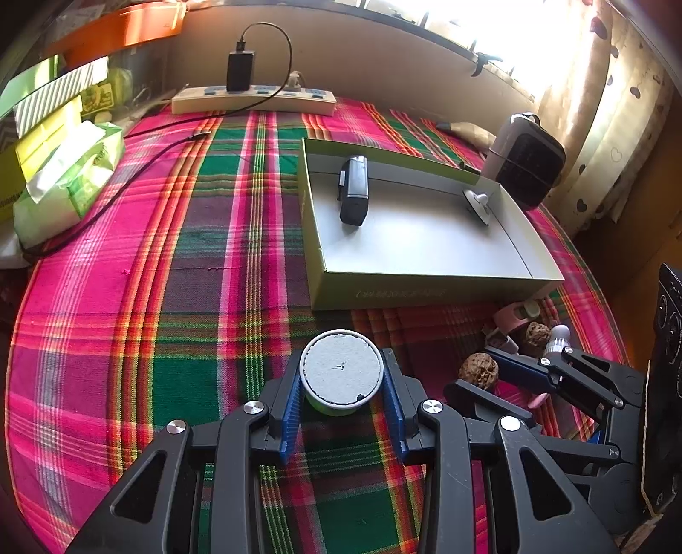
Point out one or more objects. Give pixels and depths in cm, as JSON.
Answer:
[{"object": "round container", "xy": [341, 369], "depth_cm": 10.0}]

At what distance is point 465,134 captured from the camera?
1.405 ft

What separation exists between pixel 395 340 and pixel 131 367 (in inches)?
5.84

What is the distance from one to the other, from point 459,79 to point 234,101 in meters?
0.51

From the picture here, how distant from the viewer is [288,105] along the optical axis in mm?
304

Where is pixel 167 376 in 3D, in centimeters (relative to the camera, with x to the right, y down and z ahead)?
(-8.6, 4.3, 10.5)

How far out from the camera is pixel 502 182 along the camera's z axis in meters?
0.29

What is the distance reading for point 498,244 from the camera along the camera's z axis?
0.24 meters

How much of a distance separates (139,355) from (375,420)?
12.8 cm

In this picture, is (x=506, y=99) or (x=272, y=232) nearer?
(x=272, y=232)

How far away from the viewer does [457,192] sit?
0.862ft

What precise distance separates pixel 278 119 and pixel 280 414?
348 millimetres

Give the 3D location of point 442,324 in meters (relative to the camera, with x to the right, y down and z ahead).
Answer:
(0.067, 0.022, 0.163)

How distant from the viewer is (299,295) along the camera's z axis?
0.15 metres

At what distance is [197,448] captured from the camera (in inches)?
2.39

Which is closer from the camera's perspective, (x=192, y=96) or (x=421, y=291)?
(x=421, y=291)

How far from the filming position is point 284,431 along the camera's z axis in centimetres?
7.1

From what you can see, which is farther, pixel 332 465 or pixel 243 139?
pixel 243 139
